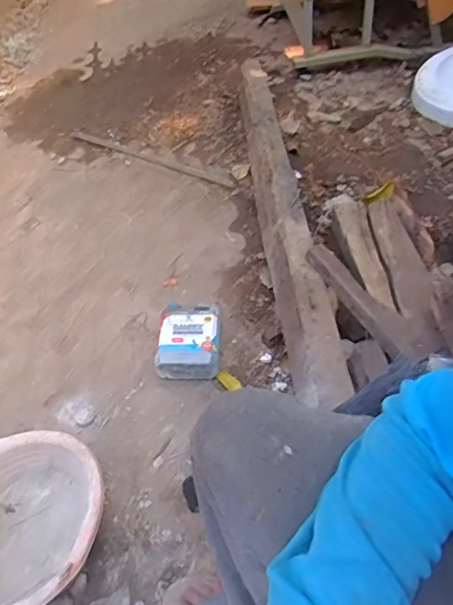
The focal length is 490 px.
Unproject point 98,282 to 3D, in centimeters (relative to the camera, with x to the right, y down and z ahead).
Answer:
(-33.0, -5.2, 123.6)

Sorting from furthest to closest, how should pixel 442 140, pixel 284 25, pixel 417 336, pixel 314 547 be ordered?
pixel 284 25
pixel 442 140
pixel 417 336
pixel 314 547

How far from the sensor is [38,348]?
1.09 m

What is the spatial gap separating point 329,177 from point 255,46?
930mm

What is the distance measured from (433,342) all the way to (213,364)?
40.2cm

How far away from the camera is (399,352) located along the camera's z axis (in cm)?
91.8

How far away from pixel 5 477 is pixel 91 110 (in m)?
1.50

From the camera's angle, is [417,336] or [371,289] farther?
[371,289]

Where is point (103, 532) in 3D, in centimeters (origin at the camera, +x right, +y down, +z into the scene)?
(-20.8, 38.0, 83.0)

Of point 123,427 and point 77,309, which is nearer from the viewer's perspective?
point 123,427

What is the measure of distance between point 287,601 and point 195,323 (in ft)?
2.29

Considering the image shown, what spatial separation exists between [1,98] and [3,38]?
0.58 m

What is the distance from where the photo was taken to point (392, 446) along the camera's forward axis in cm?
38.9

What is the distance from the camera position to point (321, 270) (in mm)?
1019

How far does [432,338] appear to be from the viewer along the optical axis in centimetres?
93.2

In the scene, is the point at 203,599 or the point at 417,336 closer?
the point at 203,599

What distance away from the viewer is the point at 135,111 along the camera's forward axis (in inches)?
68.70

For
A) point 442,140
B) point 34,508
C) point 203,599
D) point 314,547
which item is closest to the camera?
point 314,547

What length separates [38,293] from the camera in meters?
1.20

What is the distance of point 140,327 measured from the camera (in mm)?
1117

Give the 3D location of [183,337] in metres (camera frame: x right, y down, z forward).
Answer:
(-0.091, 0.068, 1.001)

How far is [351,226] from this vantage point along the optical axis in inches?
46.42

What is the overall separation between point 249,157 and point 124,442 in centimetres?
89.6
